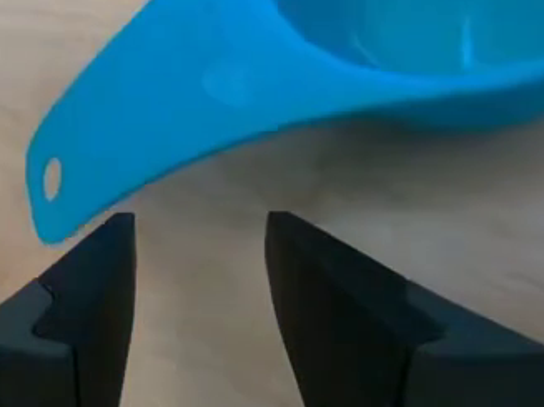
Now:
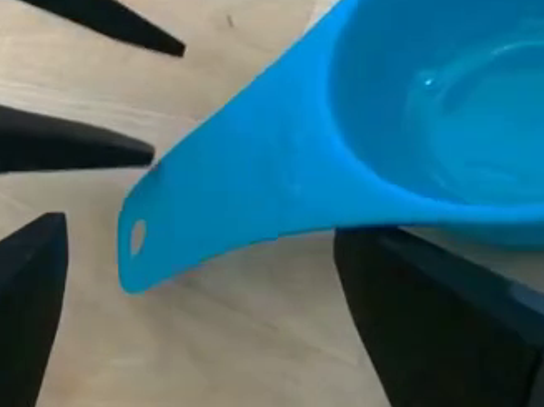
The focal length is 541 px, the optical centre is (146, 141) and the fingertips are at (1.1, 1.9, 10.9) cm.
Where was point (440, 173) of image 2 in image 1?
[388, 46]
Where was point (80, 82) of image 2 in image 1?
out of view
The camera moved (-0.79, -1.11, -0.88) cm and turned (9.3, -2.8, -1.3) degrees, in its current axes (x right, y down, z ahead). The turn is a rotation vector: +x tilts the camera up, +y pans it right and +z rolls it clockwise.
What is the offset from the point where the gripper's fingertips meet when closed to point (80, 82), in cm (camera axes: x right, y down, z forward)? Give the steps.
Same point in image 1: out of view, so can't triangulate
Estimated depth ~ 21.0 cm
Right of the camera = (x - centre x) * depth / focal length = (80 - 146) * 21.0 / 541 = -2.6 cm
Down from the camera = (y - centre y) * depth / focal length = (82 - 141) * 21.0 / 541 = -2.3 cm
Offset = (right, down, depth) - fingertips = (-2.6, -2.3, 21.0) - (1.1, 1.9, 10.9) = (-3.7, -4.2, 10.1) cm
Between the fingers? no
